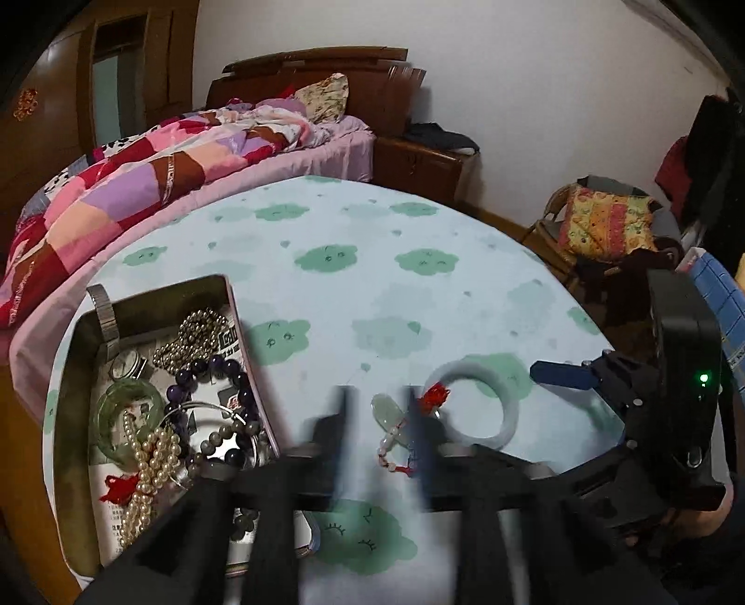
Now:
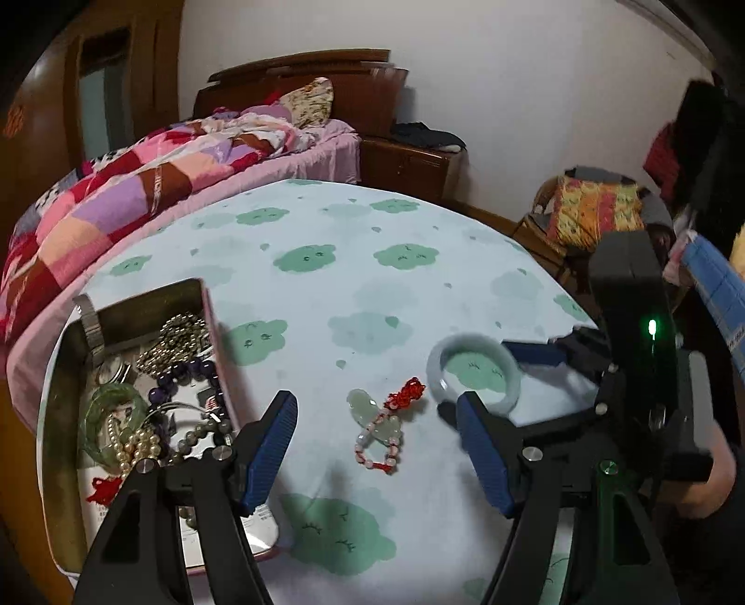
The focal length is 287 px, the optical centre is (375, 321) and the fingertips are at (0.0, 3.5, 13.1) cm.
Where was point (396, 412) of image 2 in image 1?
[419, 417]
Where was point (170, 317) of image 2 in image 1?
[190, 313]
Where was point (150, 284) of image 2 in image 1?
[168, 277]
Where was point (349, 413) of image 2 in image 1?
[372, 417]
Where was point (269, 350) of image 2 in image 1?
[292, 350]
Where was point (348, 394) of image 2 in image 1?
[372, 398]
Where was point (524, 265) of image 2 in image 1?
[540, 276]
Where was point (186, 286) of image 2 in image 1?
[210, 282]
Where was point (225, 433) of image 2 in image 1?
[252, 434]
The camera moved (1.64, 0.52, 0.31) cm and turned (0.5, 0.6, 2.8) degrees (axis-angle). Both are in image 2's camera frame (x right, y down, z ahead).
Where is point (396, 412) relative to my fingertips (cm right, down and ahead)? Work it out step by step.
In image 1: (419, 417)
Lens distortion: small
Corrected for the turn = (419, 417) rotated by (-0.5, -0.6, -2.8) degrees = (421, 417)
Disparity in x = 421 - 396 = 25 px
Pixels from centre = 421 - 375 = 46 px
Depth = (focal length · move right - pixels from centre · move ahead) / disparity = (287 · 1.64 - 46 · 0.31) / 25 = (470.68 - 14.26) / 25 = 456.42 / 25 = 18.3 cm
Right of the camera ≈ 1.4 cm
Down from the camera ≈ 6.1 cm
From the fingertips = (right, down, depth) - fingertips = (1.4, 6.1, 18.3) - (0.0, 3.5, 13.1) = (1.4, 2.6, 5.2) cm
Between the fingers? no
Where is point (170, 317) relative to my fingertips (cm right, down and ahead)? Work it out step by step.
In image 1: (190, 313)
Lens distortion: too large to triangulate
Depth ≈ 19.2 cm
Right of the camera ≈ -16.9 cm
Down from the camera ≈ -0.3 cm
From the fingertips = (right, down, depth) - fingertips = (-16.9, -0.3, 19.2) - (0.0, 3.5, 13.1) = (-16.9, -3.8, 6.1) cm
Between the fingers? no
